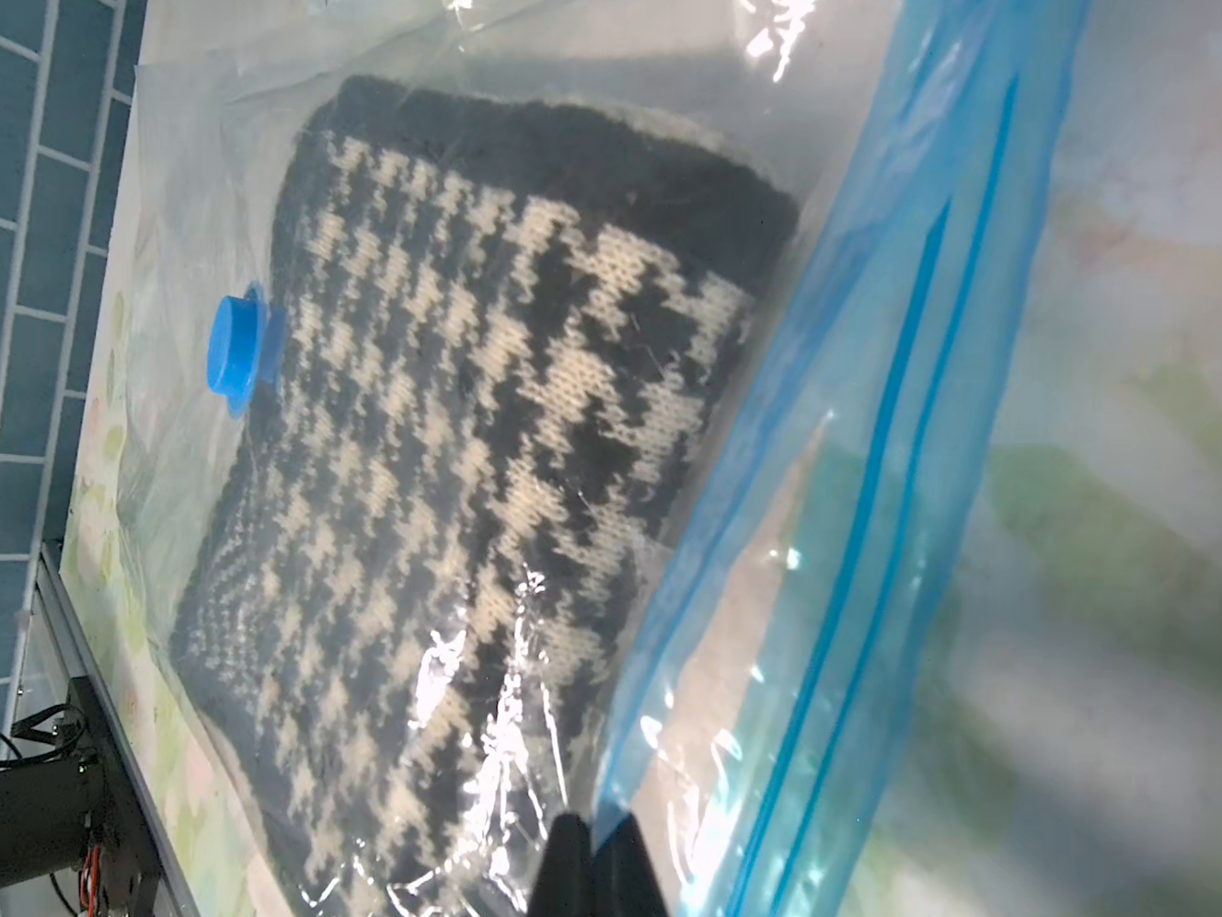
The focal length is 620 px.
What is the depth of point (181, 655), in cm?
24.7
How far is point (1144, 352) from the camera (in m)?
0.096
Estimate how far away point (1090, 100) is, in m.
0.101
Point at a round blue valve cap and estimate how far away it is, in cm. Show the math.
Pixel: (232, 357)
Endpoints: (226, 398), (241, 298)
Span in pixels = √((241 - 226)² + (398 - 298)²) = 101 px
Physical span ≈ 3.4 cm
Depth = focal length × physical span / span in pixels = 620 × 3.4 / 101 = 20.9 cm
